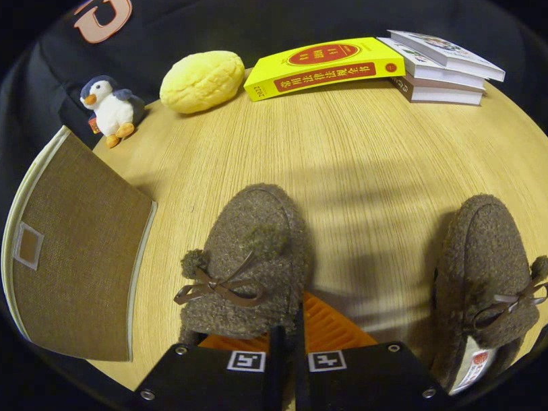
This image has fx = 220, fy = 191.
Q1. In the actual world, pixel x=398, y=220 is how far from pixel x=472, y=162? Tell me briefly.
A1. ~15 cm

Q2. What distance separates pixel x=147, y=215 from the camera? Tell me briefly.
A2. About 27 cm from the camera.

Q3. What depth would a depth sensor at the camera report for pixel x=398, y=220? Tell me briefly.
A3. Approximately 18 cm.

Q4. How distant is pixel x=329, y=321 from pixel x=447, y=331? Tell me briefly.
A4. ~9 cm

